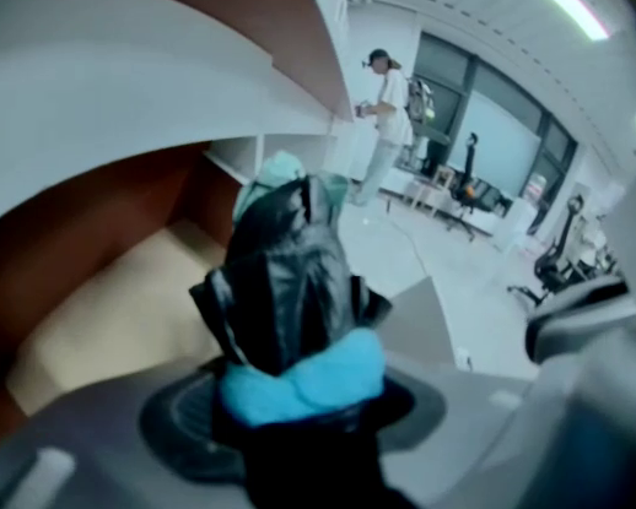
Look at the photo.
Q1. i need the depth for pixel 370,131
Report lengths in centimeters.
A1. approx. 216 centimetres

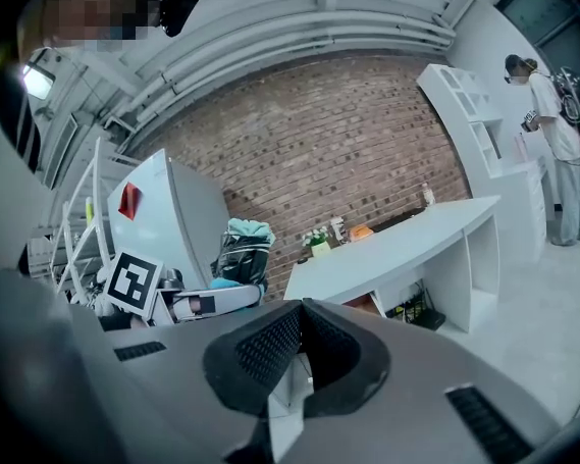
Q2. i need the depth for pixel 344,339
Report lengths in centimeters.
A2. approx. 7 centimetres

